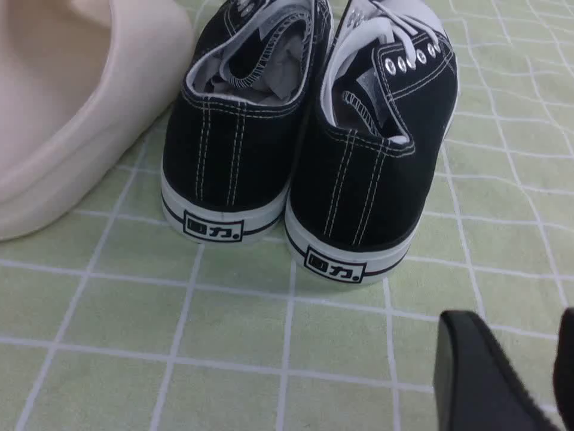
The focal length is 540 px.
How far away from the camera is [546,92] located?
47.6cm

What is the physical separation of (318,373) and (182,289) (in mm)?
77

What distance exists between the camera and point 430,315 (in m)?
0.27

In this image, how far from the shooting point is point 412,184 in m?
0.24

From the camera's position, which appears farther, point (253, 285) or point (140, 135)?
point (140, 135)

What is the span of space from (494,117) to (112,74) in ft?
0.95

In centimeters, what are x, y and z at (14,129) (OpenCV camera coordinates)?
(-14.7, -4.6, 30.0)

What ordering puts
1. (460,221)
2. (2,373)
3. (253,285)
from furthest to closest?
(460,221)
(253,285)
(2,373)

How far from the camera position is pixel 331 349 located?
250mm

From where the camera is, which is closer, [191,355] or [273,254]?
[191,355]

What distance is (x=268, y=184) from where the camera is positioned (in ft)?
0.86

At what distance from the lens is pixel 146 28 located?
13.15 inches

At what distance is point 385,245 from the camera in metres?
0.26

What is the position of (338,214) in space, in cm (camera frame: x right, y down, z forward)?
(2.4, -0.1, 24.6)

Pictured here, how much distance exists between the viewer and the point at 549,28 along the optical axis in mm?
590

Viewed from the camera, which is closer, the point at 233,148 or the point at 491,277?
the point at 233,148

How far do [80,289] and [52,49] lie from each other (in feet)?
0.61

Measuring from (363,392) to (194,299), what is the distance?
0.295ft

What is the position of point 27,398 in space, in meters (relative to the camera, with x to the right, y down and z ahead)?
(-0.102, 0.072, 0.217)

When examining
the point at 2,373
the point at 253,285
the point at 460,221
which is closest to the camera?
the point at 2,373

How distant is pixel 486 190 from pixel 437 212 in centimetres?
4.7

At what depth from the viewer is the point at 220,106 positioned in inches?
8.96

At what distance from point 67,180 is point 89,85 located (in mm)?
90
